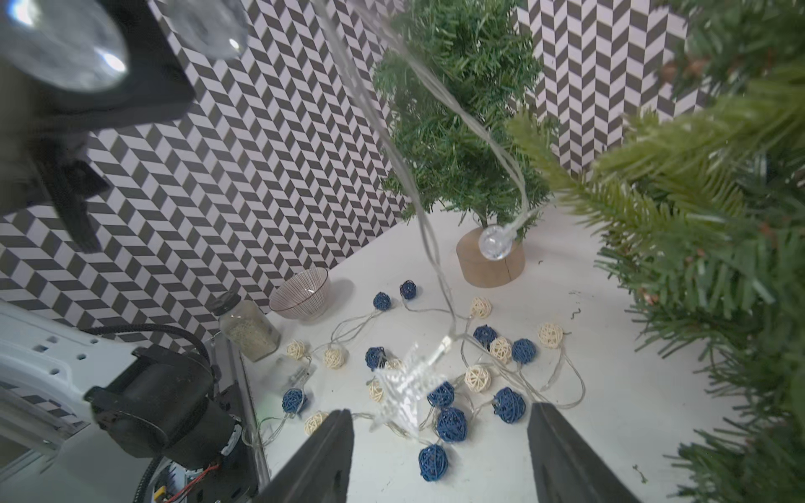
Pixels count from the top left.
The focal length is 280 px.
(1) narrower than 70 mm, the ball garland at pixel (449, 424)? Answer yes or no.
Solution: yes
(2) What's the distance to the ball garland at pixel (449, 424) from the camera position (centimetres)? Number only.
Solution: 28.8
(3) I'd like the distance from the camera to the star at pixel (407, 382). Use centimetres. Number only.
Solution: 35.4
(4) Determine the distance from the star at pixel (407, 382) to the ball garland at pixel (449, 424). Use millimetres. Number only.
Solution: 79
